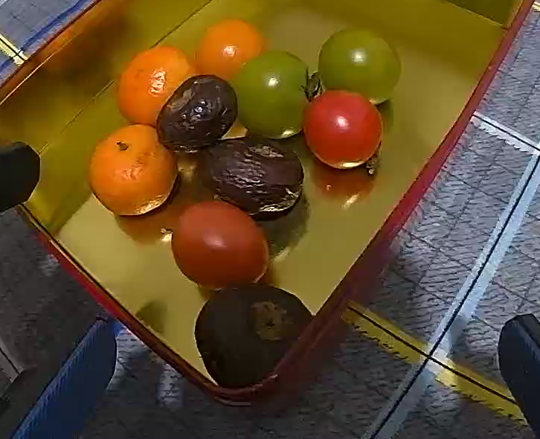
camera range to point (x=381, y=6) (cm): 23.6
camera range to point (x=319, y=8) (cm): 24.2
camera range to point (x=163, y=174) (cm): 17.7
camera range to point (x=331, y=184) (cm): 18.6
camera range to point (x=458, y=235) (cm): 16.8
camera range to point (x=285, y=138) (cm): 19.8
